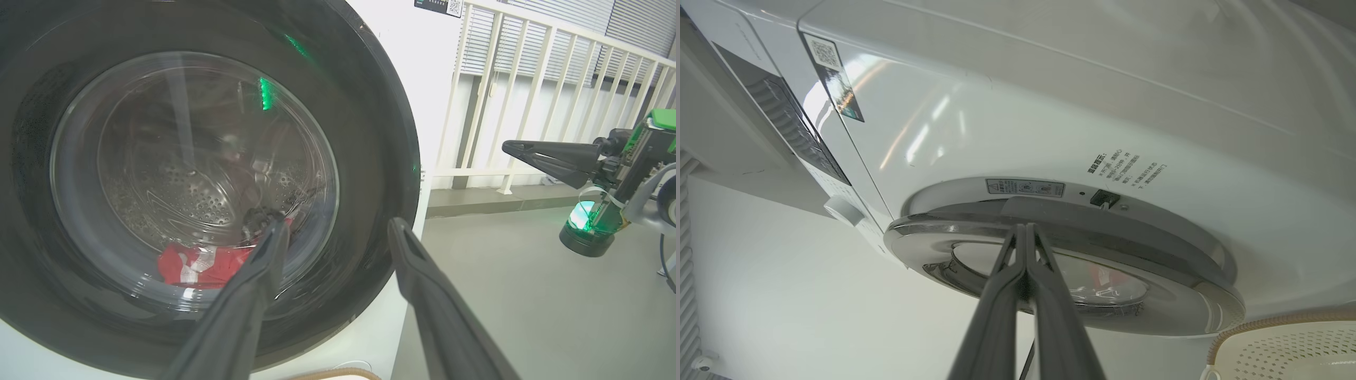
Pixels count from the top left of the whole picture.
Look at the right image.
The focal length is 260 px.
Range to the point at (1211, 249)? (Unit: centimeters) Around 16.2 cm
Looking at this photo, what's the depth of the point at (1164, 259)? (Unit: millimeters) Around 150 mm
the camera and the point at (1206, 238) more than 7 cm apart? Yep
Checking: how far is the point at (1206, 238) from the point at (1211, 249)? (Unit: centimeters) Around 0.9 cm
